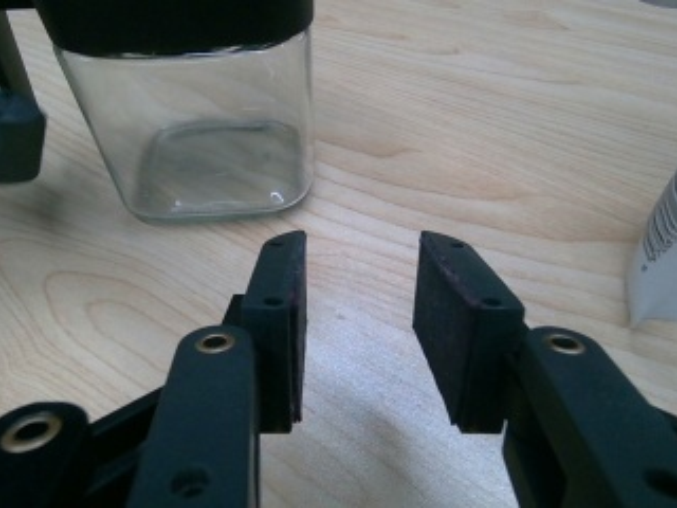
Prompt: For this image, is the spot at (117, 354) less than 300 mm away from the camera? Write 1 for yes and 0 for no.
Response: 1

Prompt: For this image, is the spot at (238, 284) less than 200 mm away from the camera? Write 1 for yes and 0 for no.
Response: 1

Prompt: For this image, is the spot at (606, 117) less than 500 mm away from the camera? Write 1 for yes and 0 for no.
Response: 1

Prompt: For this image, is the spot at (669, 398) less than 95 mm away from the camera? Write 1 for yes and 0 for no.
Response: 0

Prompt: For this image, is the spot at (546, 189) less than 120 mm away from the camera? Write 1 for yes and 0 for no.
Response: 0

